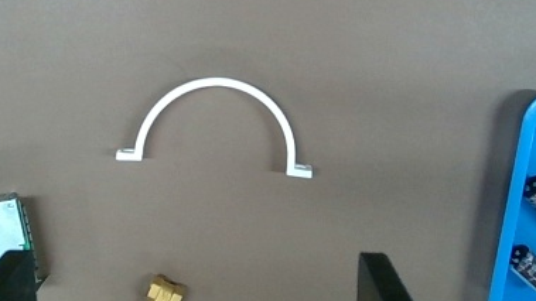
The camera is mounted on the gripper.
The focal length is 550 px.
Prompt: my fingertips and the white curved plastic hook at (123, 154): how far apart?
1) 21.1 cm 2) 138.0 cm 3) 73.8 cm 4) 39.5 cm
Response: 4

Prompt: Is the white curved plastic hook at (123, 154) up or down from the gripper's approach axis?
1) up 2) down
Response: 2

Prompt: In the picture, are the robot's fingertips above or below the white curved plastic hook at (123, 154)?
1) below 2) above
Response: 1

